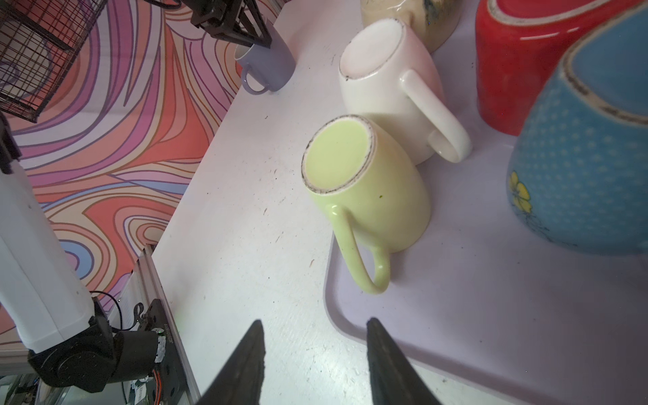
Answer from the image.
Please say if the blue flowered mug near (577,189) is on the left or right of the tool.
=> right
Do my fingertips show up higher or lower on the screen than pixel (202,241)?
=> lower
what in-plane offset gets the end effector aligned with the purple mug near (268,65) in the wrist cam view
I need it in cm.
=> 7.1 left, then 10.9 up
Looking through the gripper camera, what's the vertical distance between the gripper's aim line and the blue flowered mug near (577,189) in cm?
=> 4.7 up
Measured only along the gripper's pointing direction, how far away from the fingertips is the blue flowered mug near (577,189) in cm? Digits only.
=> 3.0
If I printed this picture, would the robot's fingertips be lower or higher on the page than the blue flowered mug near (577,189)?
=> lower
